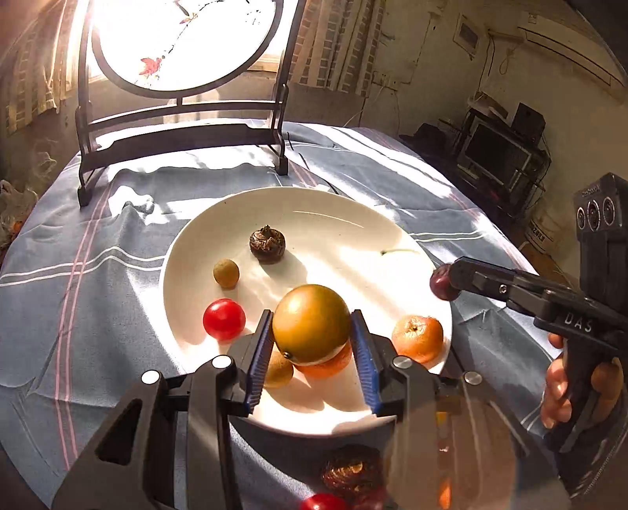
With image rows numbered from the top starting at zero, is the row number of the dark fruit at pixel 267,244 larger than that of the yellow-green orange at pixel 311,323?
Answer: No.
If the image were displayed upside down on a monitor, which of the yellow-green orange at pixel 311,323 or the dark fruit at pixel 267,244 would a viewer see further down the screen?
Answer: The dark fruit.
